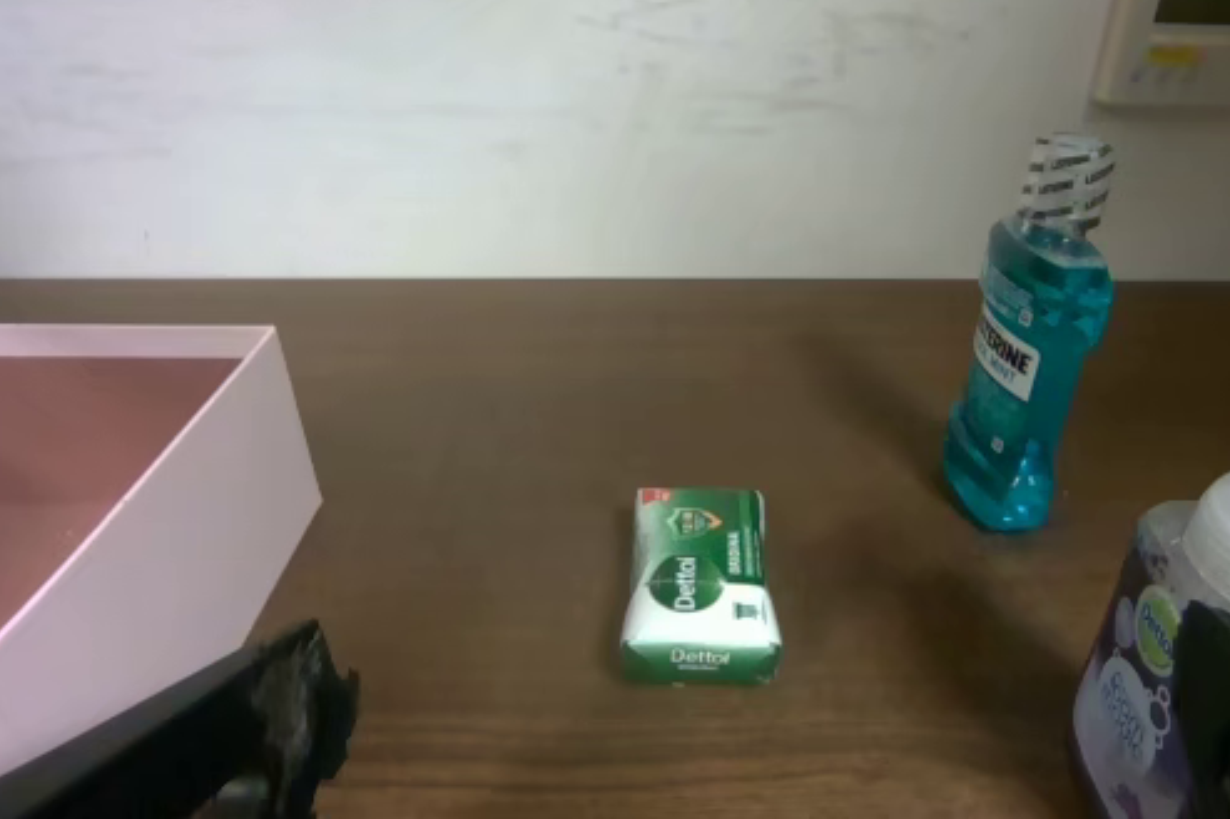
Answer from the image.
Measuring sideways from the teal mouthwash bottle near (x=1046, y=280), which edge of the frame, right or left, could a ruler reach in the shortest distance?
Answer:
right
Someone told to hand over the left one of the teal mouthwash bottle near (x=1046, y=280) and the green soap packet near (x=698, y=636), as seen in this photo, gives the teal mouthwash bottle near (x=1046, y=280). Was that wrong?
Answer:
yes
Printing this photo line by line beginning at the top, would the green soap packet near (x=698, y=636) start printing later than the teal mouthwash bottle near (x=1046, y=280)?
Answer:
yes
